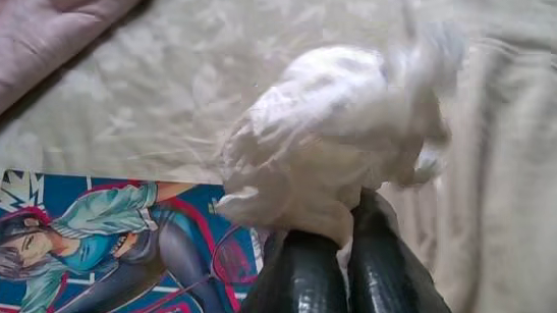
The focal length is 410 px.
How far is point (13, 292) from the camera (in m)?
0.261
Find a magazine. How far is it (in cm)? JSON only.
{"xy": [124, 279], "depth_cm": 26.1}
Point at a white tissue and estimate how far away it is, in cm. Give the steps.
Location: (348, 121)
Endpoints: (320, 233), (351, 47)
Span in the image = √((351 - 320)² + (233 - 47)²) = 189 px
Actual span ≈ 3.5 cm
Depth = focal length × actual span / span in the image = 410 × 3.5 / 189 = 7.6 cm
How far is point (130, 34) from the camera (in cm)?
41.0
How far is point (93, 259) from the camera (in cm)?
27.0
